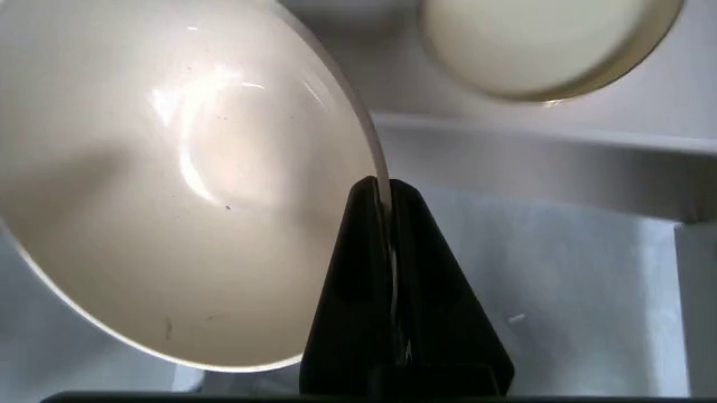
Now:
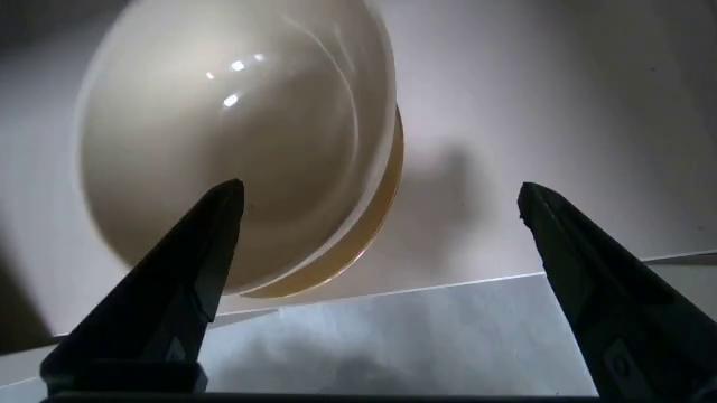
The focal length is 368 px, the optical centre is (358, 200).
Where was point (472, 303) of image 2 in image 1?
[550, 240]
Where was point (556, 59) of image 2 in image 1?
out of view
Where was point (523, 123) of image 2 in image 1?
out of view
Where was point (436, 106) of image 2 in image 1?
out of view
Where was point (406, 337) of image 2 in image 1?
[476, 250]
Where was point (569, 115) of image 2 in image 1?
out of view
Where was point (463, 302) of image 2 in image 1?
[542, 236]
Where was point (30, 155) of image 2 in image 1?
out of view
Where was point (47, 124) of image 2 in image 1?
out of view
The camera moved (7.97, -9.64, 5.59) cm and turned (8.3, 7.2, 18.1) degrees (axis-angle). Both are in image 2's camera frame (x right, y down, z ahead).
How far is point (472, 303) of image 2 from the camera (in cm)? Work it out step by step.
Match in image 1: (550, 240)
Lens distortion: small
Without the rotation = (550, 240) rotated by (-8.3, -7.2, -18.1) degrees = (508, 238)
Parallax in y = 238 - 303 = -65 px
Pixels from centre = 238 - 200 = 38 px
Depth = (focal length * move down - pixels from centre * move ahead) / parallax = (368 * (-9.64) - 38 * 5.59) / (-65) = (-3547.52 - 212.42) / (-65) = -3759.94 / (-65) = 57.8 cm
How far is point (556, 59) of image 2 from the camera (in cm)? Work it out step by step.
Match in image 1: out of view, so can't triangulate
Depth by eye ≈ 20.2 cm
